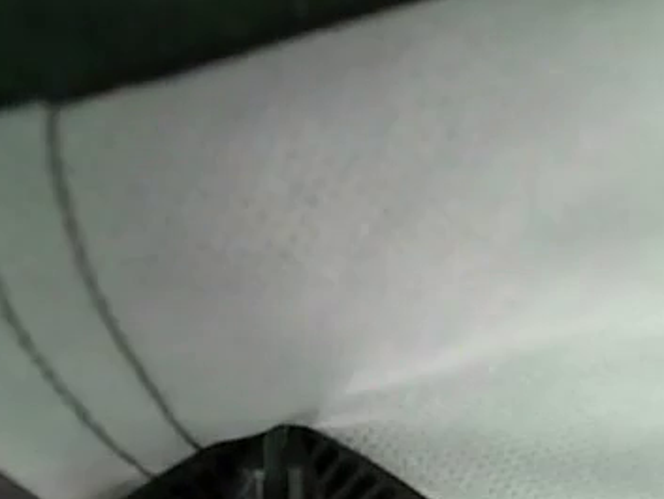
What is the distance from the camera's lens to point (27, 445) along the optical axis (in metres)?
0.116

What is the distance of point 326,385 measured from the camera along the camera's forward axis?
0.382 ft

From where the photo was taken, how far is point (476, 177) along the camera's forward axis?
0.333ft

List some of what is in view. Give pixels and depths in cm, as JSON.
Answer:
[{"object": "stitched hem", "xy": [10, 313], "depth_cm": 10.4}, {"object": "grey cloth", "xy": [520, 255], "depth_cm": 10.9}]

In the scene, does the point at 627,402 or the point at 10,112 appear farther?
the point at 627,402

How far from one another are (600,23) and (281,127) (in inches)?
1.42

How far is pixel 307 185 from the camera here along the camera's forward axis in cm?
9.9

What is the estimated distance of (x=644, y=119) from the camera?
0.327 ft

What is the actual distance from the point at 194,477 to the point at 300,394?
0.70 inches

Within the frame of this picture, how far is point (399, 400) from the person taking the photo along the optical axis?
0.123 metres

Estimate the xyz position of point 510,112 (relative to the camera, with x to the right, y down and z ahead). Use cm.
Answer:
(2.0, -1.5, 9.8)

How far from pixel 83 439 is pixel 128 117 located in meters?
0.047

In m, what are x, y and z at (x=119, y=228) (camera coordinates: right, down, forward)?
(-0.024, -0.002, 0.099)

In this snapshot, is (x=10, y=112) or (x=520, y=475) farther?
(x=520, y=475)

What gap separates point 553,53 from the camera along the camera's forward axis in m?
0.095

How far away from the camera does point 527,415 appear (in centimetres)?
12.9

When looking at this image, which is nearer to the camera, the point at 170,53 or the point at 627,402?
the point at 170,53

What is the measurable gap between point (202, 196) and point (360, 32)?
25mm
